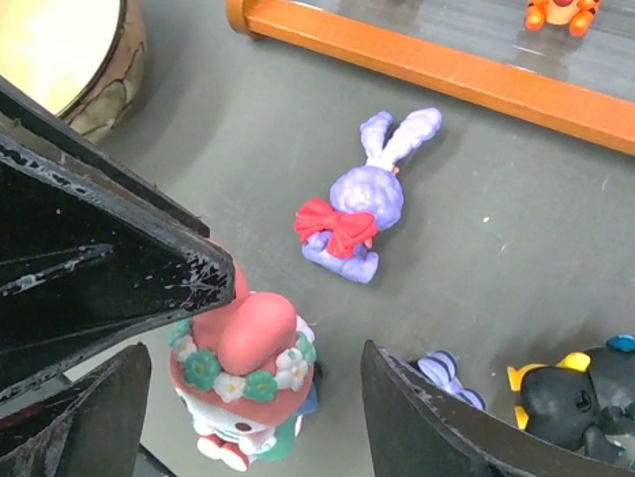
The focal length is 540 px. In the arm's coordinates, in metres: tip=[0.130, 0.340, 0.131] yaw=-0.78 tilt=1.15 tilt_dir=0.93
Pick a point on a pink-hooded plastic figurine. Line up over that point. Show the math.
Pink-hooded plastic figurine: at (243, 360)
Going straight down, the gripper lands at: (255, 356)
Offset right in the picture ≈ 0.001 m
Offset up in the picture ≈ -0.003 m
Picture right, in the arm's axes = (cos(yaw), sin(yaw)) = (cos(-0.78), sin(-0.78)) = (0.711, -0.703)
Picture up, in the arm's axes = (-sin(yaw), cos(yaw)) = (0.703, 0.711)
Move = offset right × picture right + offset up × picture up = 0.001 × (0.711, -0.703) + (-0.003) × (0.703, 0.711) = (-0.001, -0.003) m
Goal = tip + move = (0.130, 0.340) + (-0.001, -0.003) = (0.129, 0.337) m
Distance to move = √((-0.001)² + (-0.003)²) = 0.003 m
Lined up already (within 0.02 m)? 0.003 < 0.02, so yes
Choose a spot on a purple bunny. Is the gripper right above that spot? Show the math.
Purple bunny: at (367, 196)
Going straight down, the gripper lands at: (255, 356)
Offset right in the picture ≈ 0.026 m
Offset up in the picture ≈ 0.082 m
Picture right, in the arm's axes = (cos(yaw), sin(yaw)) = (cos(-0.78), sin(-0.78)) = (0.711, -0.703)
Picture up, in the arm's axes = (-sin(yaw), cos(yaw)) = (0.703, 0.711)
Move = offset right × picture right + offset up × picture up = 0.026 × (0.711, -0.703) + 0.082 × (0.703, 0.711) = (0.076, 0.040) m
Goal = tip + move = (0.130, 0.340) + (0.076, 0.040) = (0.206, 0.380) m
Distance to move = √(0.076² + 0.040²) = 0.086 m
Lined up (within 0.02 m)? 0.086 ≥ 0.02, so no
